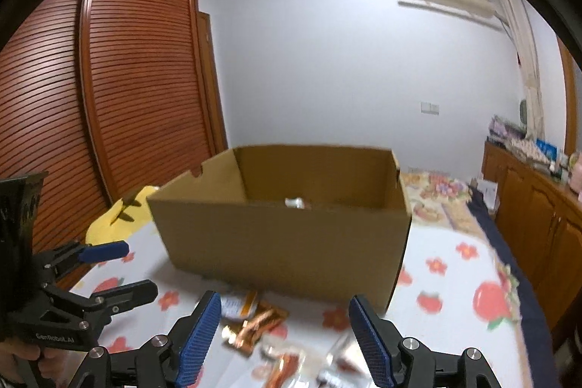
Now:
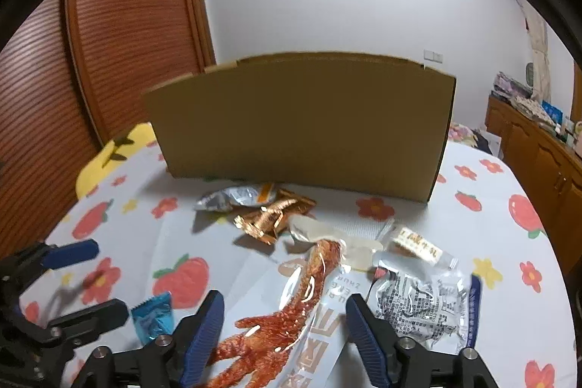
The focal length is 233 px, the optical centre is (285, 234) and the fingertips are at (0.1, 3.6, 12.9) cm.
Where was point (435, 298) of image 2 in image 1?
out of view
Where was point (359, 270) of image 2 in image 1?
[310, 377]
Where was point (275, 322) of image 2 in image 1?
out of view
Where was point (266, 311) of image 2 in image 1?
out of view
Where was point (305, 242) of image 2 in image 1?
[272, 355]
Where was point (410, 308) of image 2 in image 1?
out of view
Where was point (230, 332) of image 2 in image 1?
out of view
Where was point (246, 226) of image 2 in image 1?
[231, 335]
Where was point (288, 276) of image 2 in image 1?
[257, 380]
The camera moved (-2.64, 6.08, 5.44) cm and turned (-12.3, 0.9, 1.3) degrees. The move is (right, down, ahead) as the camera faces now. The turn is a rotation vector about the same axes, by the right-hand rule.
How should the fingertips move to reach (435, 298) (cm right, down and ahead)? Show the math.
In image 1: out of view, so can't triangulate
Depth ≈ 11.0 cm
Right of the camera ≈ 8.6 cm
Down from the camera ≈ 3.7 cm
From the fingertips = (right, down, depth) − fingertips = (8.6, 3.7, 11.0) − (0.1, 3.6, 12.9) = (8.5, 0.1, -1.9) cm
Between the fingers? no
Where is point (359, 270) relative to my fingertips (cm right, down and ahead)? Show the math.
In image 1: (310, 377)
Lens distortion: large, but it has little effect on this depth
Without the rotation = (310, 377) rotated by (12.3, -0.9, -1.3) degrees = (306, 315)
Disparity in x = 306 − 359 = -53 px
Pixels from centre = 306 − 285 = 21 px
Depth = (focal length × move right − pixels from centre × move ahead) ÷ disparity = (233 × (-2.64) − 21 × 5.44) ÷ (-53) = (-615.12 − 114.24) ÷ (-53) = -729.36 ÷ (-53) = 13.8 cm
Right of the camera ≈ 4.6 cm
Down from the camera ≈ 2.2 cm
From the fingertips = (right, down, depth) − fingertips = (4.6, 2.2, 13.8) − (0.1, 3.6, 12.9) = (4.5, -1.4, 0.9) cm
Between the fingers? maybe
